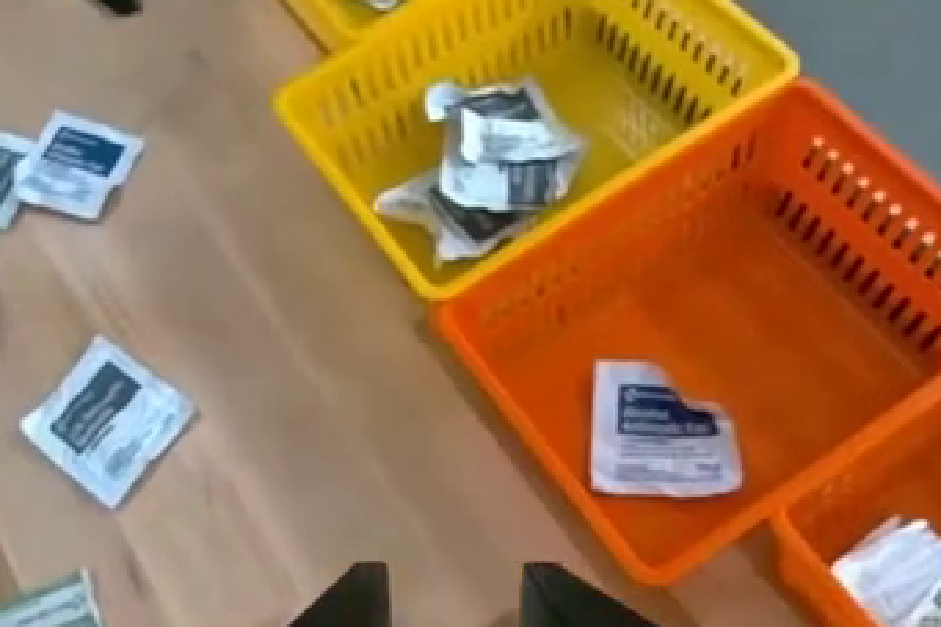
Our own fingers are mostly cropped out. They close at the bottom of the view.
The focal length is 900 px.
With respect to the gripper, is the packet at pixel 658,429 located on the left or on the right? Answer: It's right for the packet at pixel 658,429.
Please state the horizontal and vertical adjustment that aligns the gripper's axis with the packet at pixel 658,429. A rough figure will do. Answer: It's 3 in right and 2 in down in the gripper's frame.
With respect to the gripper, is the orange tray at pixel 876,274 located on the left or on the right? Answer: It's right for the orange tray at pixel 876,274.
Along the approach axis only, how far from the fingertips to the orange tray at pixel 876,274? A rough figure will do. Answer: Around 9 in to go.
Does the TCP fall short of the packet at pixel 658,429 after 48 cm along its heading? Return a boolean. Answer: false
